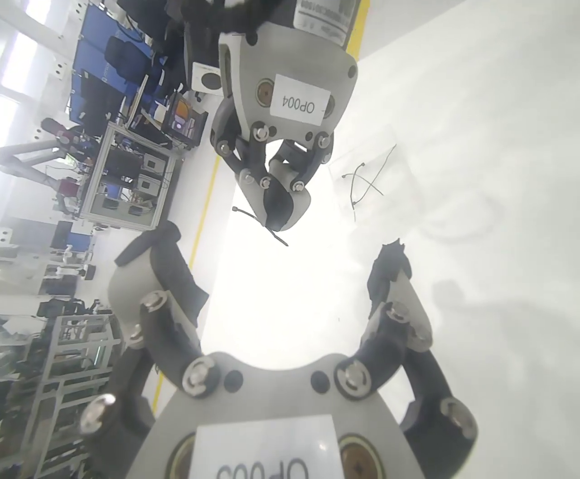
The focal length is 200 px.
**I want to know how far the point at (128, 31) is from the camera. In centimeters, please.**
About 297.5 cm.

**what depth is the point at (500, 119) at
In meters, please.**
About 0.216 m.

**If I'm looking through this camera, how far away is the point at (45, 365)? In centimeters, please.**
About 269.5 cm.

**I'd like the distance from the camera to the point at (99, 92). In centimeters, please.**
About 222.3 cm.

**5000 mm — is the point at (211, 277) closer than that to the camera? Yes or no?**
Yes.

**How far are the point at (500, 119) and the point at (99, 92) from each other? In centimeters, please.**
About 332.6 cm.

